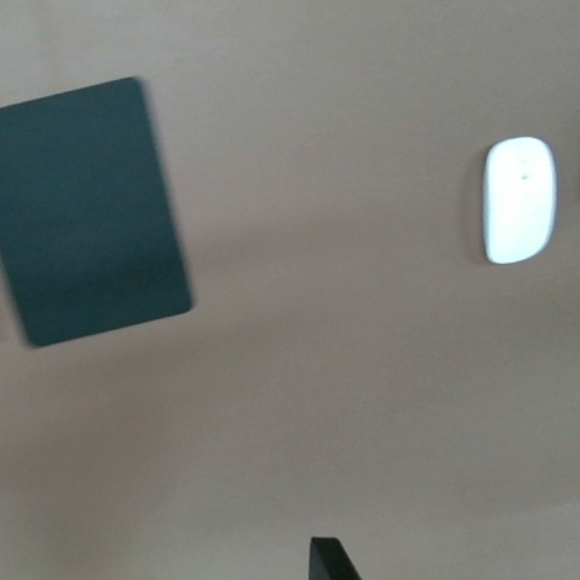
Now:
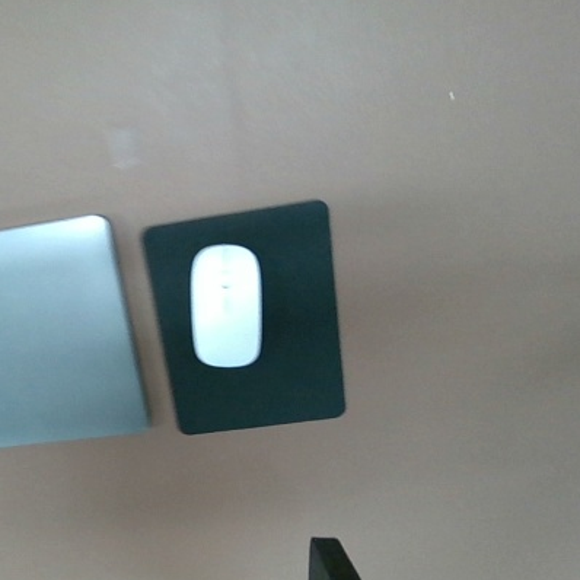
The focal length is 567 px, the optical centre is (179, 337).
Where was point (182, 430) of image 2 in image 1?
[30, 344]
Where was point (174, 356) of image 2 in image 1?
[8, 262]
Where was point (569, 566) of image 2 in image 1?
[427, 442]
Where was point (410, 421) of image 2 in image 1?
[259, 310]
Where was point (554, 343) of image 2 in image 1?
[384, 215]
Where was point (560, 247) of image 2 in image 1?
[376, 115]
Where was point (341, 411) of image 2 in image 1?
[190, 305]
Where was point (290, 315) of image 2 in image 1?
[123, 206]
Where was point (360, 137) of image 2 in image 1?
[168, 7]
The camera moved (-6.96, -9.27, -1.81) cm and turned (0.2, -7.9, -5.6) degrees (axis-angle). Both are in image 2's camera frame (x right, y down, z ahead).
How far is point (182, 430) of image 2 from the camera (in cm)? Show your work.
Same point in image 1: (30, 344)
Lens distortion: small
Corrected for the turn = (30, 344) rotated by (-0.2, 7.9, 5.6) degrees = (111, 335)
Parallax in y = 335 - 430 = -95 px
Pixels from centre = 335 - 337 = -2 px
Depth = (focal length * move down - pixels from centre * move ahead) / parallax = (567 * (-9.27) - (-2) * (-1.81)) / (-95) = (-5256.09 - 3.62) / (-95) = -5259.71 / (-95) = 55.4 cm
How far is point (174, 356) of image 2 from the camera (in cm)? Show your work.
Same point in image 1: (8, 262)
Lens distortion: small
Corrected for the turn = (8, 262) rotated by (-0.2, 7.9, 5.6) degrees = (98, 254)
Parallax in y = 254 - 356 = -102 px
Pixels from centre = 254 - 337 = -83 px
Depth = (focal length * move down - pixels from centre * move ahead) / parallax = (567 * (-9.27) - (-83) * (-1.81)) / (-102) = (-5256.09 - 150.23) / (-102) = -5406.32 / (-102) = 53.0 cm
